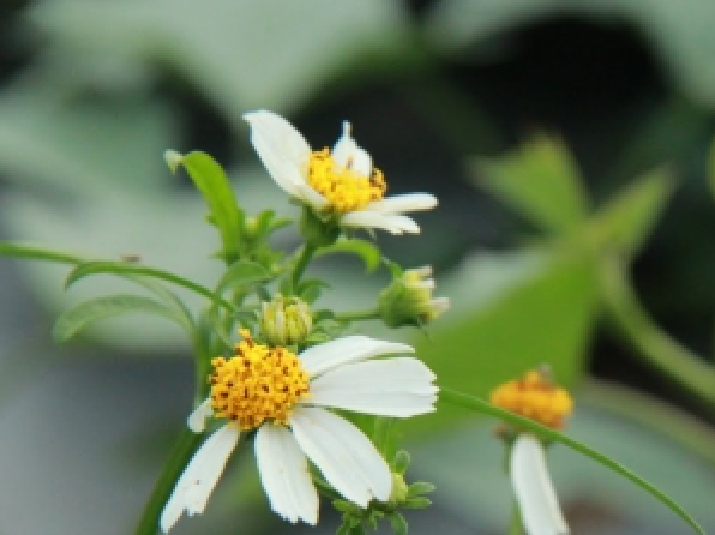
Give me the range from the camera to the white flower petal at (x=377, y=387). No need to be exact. approx. 25 centimeters
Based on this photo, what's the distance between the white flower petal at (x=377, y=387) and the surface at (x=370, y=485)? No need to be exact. approx. 1 centimeter
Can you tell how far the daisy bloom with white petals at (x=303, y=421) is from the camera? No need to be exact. approx. 25 centimeters
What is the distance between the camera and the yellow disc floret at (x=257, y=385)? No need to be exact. approx. 25 centimeters
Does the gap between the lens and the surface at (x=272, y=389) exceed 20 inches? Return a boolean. false
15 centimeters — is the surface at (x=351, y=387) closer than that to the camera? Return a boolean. false
